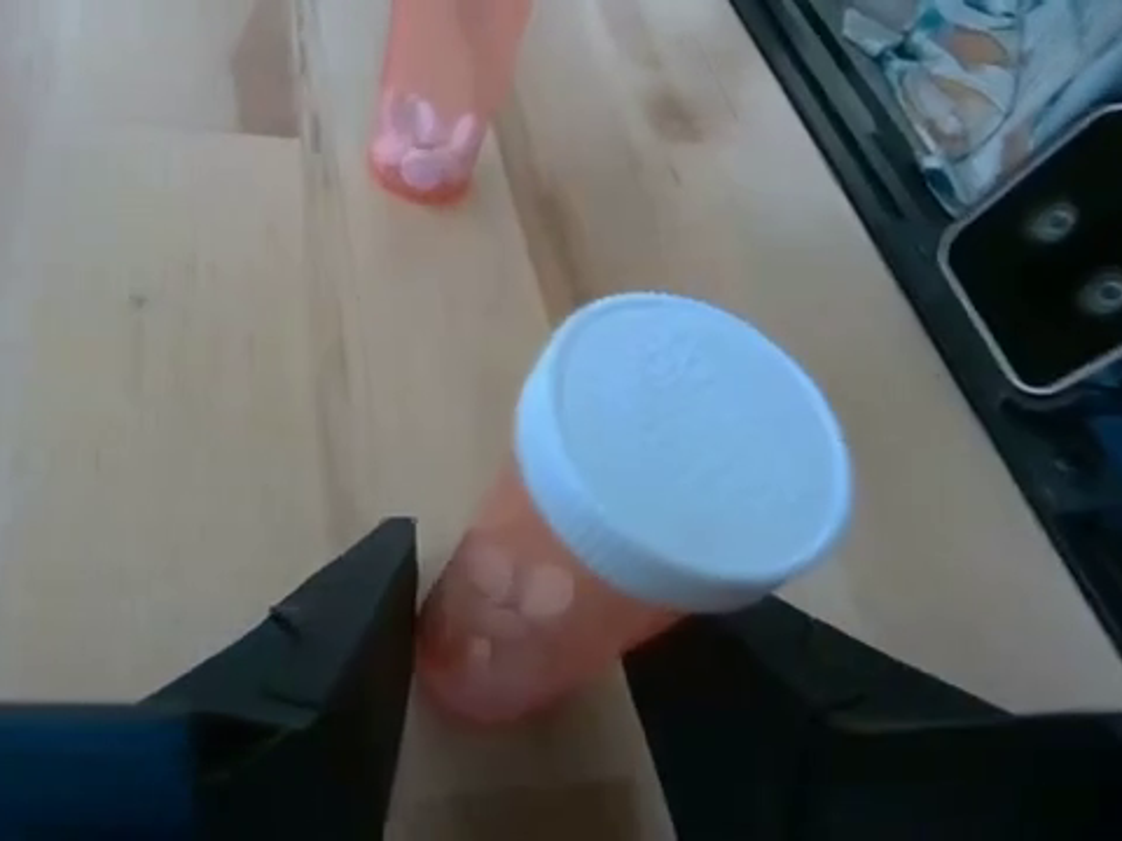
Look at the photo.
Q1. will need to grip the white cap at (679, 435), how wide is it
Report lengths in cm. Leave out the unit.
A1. 2.5

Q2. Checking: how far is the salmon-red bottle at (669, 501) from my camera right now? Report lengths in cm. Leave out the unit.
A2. 5.6

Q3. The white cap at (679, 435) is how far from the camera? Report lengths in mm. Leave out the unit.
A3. 59

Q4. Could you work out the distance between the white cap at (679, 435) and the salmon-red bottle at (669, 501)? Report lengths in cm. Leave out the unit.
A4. 0.6

